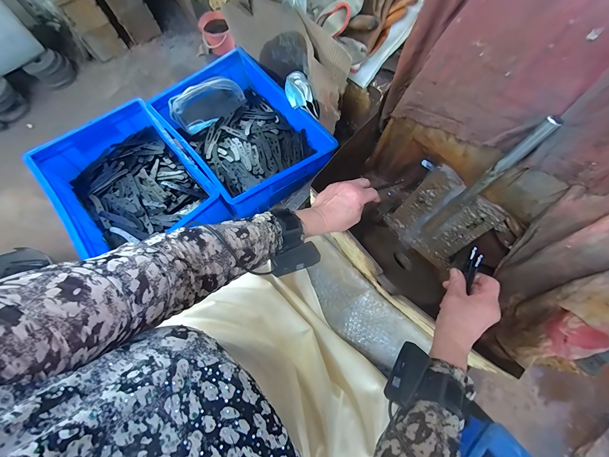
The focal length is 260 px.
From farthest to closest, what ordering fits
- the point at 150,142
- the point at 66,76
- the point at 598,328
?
the point at 66,76, the point at 150,142, the point at 598,328

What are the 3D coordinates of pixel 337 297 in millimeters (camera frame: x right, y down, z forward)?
(75, 158, 593)

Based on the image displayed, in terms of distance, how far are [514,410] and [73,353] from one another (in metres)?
1.621

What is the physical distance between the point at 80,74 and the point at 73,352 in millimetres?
2277

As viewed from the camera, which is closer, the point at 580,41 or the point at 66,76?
the point at 580,41

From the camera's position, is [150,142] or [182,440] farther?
[150,142]

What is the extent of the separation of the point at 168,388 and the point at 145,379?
1.8 centimetres

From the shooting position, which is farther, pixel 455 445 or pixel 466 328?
pixel 466 328

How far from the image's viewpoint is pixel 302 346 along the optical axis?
52.8cm

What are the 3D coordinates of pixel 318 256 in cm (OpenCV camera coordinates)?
(2.1, 4.1, 37.9)

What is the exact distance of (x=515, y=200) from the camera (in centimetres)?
42.8

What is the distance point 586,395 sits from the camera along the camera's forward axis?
1.156m

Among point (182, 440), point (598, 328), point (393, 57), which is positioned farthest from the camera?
point (393, 57)

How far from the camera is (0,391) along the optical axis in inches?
5.89

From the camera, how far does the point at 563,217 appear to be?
15.20 inches

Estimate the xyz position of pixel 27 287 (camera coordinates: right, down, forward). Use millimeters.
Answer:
(-198, 42, 184)

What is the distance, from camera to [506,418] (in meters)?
1.147

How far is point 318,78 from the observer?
0.513 m

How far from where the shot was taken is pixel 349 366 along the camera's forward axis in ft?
1.721

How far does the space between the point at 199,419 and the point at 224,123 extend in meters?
0.729

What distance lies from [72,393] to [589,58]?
0.615 meters

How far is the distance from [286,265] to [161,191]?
1.573 feet

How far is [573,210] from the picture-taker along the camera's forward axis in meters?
0.374
